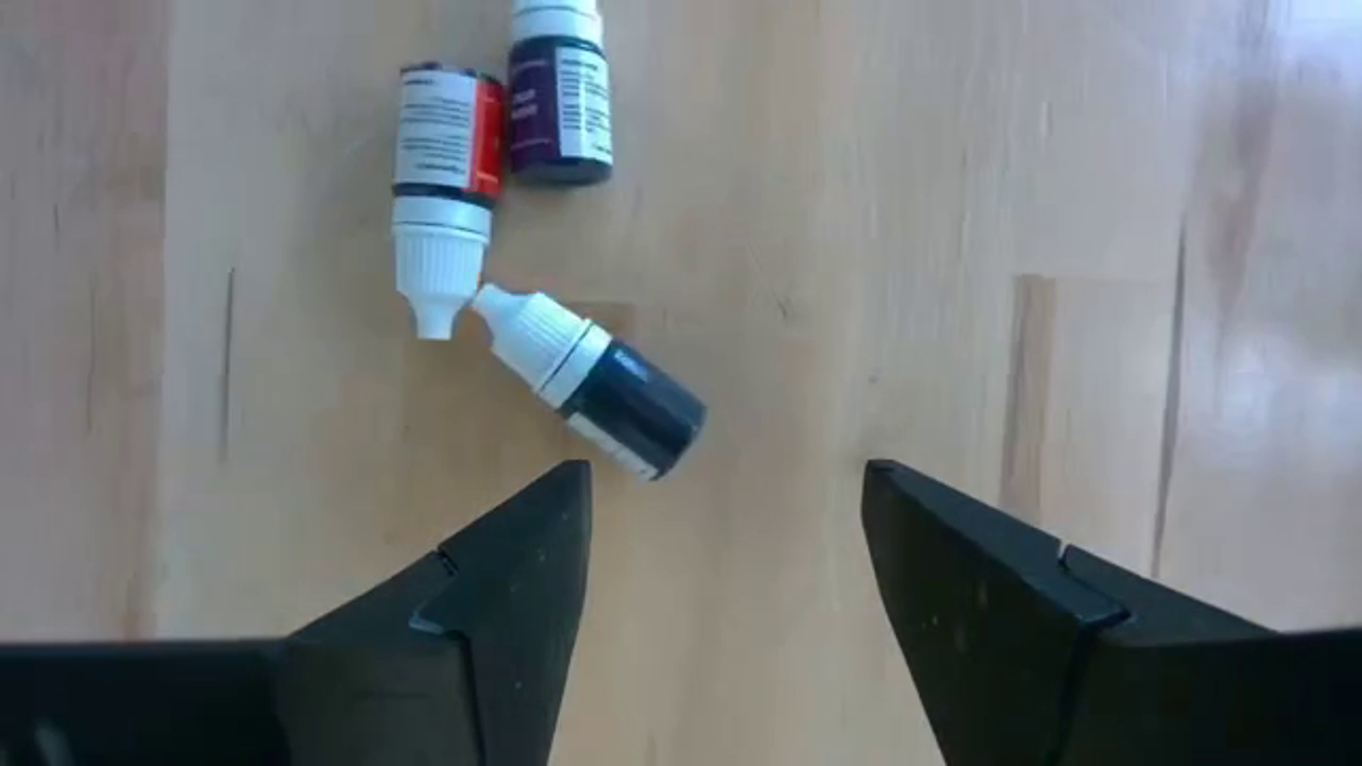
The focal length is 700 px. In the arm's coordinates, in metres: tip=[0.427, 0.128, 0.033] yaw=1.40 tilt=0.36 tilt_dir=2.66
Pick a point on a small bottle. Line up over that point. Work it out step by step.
Small bottle: pixel (622, 403)
Spot straight below the gripper: (707, 464)
Gap right in the picture ≈ -0.019 m
Gap up in the picture ≈ 0.014 m
Picture right, in the arm's axes = (cos(yaw), sin(yaw)) = (cos(1.40), sin(1.40)) = (0.170, 0.985)
Picture up, in the arm's axes = (-sin(yaw), cos(yaw)) = (-0.985, 0.170)
Move = gap right · picture right + gap up · picture up = -0.019 · (0.170, 0.985) + 0.014 · (-0.985, 0.170) = (-0.017, -0.016) m
New position = tip + move = (0.427, 0.128) + (-0.017, -0.016) = (0.410, 0.112) m
Length of the move = √((-0.017)² + (-0.016)²) = 0.023 m
Lined up to begin with (within 0.02 m)? 0.023 ≥ 0.02, so no
